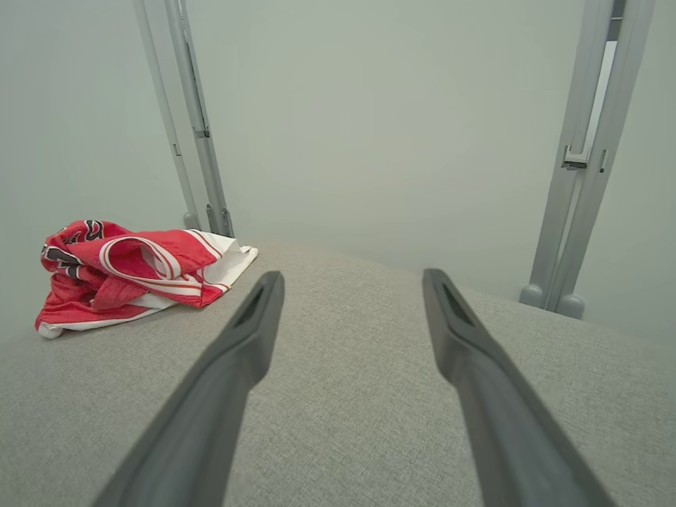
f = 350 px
Can you estimate how far the surface at (369, 208) is from the surface at (322, 281)? Measure in cm. Roughly is fine.
40 centimetres
Distance of the surface at (555, 138) relative to the surface at (14, 115)? Measure in cm. Roughly is fine.
108 centimetres
How far into the scene is the surface at (530, 294), counting from the camera? Measure in cm. Roughly is fine.
66 centimetres
How far back from the lens is the surface at (555, 138)? Measure in cm. Roughly is fine.
55 centimetres
